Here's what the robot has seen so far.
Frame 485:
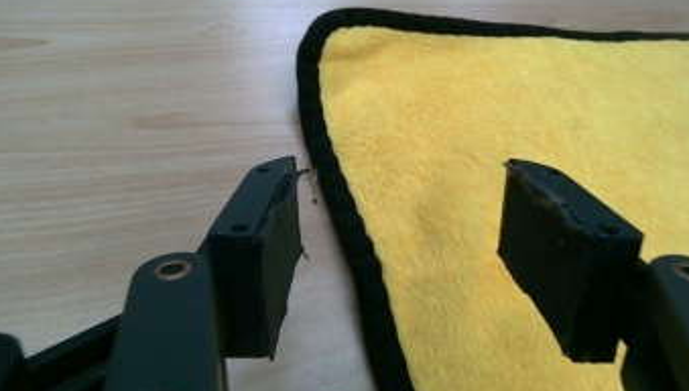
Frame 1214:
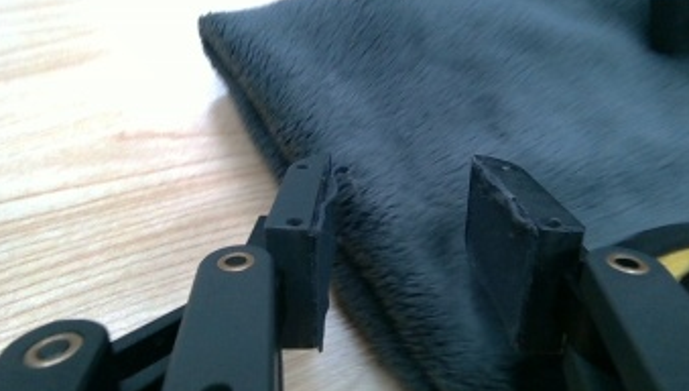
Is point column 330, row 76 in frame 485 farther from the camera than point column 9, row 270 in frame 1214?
Yes.
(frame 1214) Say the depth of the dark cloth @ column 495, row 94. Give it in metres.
0.139 meters.
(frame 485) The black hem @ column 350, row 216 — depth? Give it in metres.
0.155 meters.
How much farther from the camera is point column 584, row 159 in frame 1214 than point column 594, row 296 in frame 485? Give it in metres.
0.054 meters.
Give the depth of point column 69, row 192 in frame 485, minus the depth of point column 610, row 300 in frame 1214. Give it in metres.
0.088 meters.
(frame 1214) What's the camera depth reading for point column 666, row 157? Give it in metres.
0.138 meters.
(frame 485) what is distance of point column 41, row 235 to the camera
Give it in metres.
0.138 meters.
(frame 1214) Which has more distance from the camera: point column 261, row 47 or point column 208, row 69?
Point column 208, row 69.
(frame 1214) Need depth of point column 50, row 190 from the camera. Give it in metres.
0.127 meters.
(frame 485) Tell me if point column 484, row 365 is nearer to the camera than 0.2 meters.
Yes.
